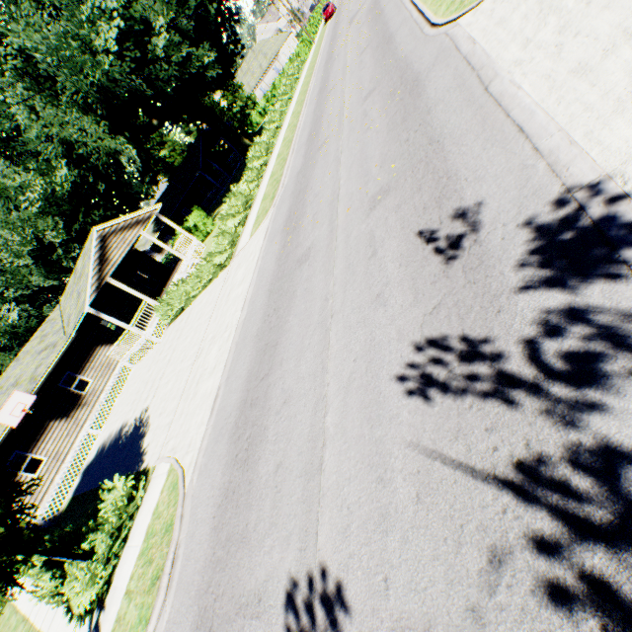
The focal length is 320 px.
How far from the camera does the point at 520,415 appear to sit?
3225 millimetres

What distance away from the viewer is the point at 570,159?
4.25m

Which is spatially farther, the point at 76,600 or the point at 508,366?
the point at 76,600

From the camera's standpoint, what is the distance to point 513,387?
3402 mm

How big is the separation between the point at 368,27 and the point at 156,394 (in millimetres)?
25868

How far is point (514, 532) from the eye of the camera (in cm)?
281

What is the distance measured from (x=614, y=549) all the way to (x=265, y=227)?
14667 mm

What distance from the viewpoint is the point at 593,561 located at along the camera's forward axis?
239 cm

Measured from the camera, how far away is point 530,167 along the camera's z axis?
4703 millimetres

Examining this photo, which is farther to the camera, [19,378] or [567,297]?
[19,378]

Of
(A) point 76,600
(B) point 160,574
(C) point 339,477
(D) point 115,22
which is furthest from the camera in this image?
(D) point 115,22

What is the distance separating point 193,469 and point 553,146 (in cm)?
988

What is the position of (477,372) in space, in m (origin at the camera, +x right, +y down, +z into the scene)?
(1.93, 0.68, 3.79)

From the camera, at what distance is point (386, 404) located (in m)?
4.56

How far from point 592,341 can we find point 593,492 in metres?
1.36

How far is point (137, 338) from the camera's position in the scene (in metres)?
22.9

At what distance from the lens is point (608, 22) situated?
4895 millimetres

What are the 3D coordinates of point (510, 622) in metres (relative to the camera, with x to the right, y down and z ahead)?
(1.58, 2.49, 2.57)

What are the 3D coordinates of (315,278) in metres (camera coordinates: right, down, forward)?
(-0.01, -0.97, 8.30)

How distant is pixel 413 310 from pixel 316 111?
1977 centimetres

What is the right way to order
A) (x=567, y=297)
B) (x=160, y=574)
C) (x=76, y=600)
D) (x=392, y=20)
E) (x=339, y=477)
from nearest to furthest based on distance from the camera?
(x=567, y=297)
(x=339, y=477)
(x=160, y=574)
(x=76, y=600)
(x=392, y=20)

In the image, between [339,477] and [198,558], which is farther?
[198,558]

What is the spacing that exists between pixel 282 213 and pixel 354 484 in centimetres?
1186
